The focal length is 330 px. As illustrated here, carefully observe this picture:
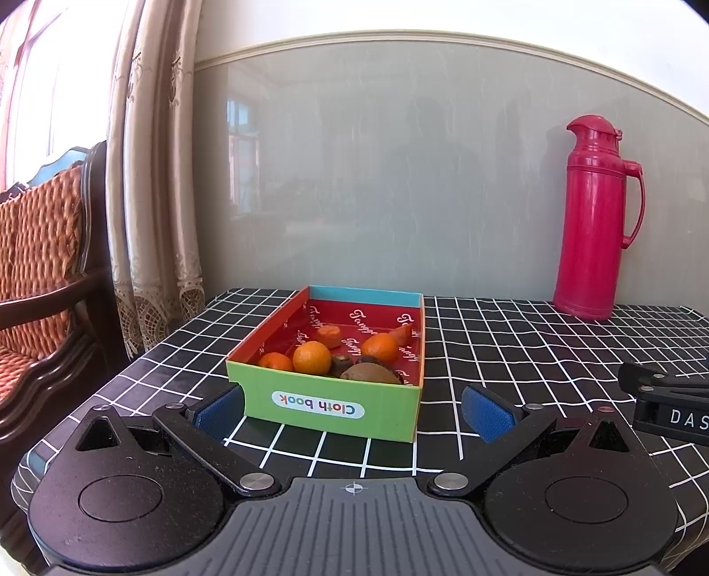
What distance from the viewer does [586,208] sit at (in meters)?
0.480

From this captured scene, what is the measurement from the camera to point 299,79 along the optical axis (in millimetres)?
568

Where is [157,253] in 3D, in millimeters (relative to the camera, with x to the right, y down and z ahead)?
(-420, -111, 614)

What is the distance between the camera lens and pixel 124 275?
57.6cm

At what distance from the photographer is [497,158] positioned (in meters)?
0.546

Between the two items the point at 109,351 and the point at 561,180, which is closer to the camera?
the point at 561,180

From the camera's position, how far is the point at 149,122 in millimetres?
509

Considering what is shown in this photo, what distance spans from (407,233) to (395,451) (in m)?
0.465

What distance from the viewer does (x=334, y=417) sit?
264mm

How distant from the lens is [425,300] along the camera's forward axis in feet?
2.048

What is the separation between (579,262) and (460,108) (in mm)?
375

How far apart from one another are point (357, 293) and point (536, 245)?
386 mm

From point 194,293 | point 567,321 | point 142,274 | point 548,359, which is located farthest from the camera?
point 194,293

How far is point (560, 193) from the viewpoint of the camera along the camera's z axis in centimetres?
53.2

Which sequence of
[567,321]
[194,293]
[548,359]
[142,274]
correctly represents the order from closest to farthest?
[548,359], [567,321], [142,274], [194,293]

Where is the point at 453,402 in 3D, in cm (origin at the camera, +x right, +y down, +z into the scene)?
(10.3, 9.9, 31.8)

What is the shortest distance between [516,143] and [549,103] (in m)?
0.123

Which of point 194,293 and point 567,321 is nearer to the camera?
point 567,321

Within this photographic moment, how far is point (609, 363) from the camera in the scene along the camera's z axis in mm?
362

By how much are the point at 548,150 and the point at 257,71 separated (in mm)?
631

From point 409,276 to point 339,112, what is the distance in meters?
0.364

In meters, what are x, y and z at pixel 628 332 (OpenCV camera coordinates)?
(0.511, 0.051, 0.455)
